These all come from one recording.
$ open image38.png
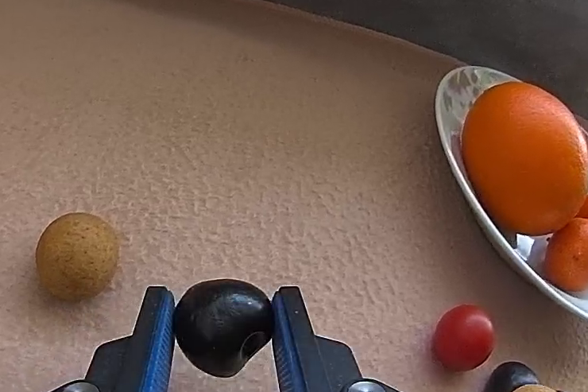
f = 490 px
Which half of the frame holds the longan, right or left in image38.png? left
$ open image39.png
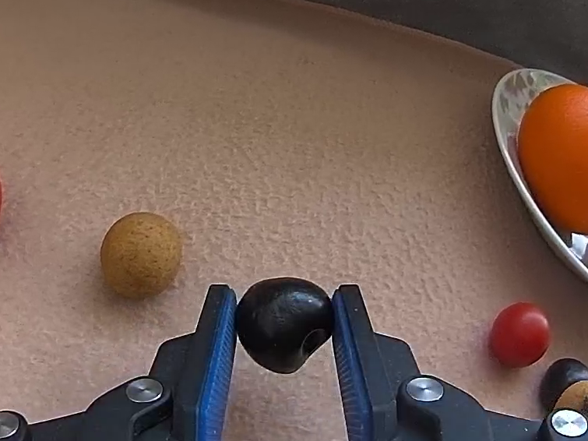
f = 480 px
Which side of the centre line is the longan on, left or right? left
